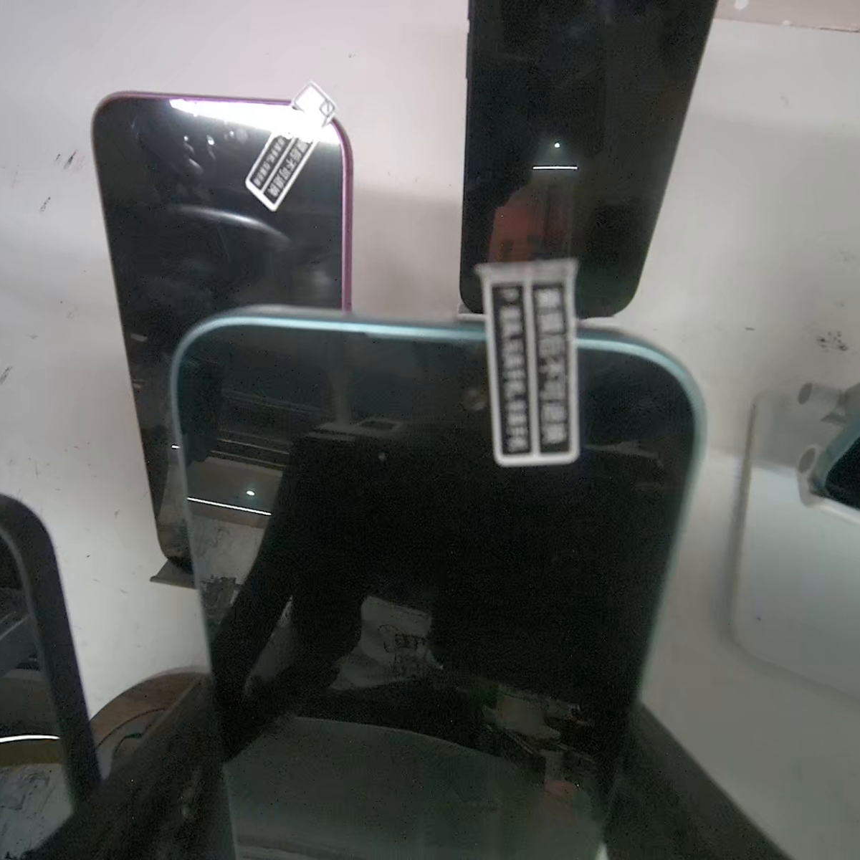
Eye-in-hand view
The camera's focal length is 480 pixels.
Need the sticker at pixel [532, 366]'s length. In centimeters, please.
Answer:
About 2.4 cm, I think.
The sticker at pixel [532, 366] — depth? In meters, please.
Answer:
0.060 m or so.
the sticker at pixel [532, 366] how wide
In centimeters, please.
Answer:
About 1.1 cm, judging by the image.
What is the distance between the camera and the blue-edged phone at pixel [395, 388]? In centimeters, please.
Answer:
That's 6.5 cm.
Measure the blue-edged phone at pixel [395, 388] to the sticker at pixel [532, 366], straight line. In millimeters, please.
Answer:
Somewhere around 18 mm.
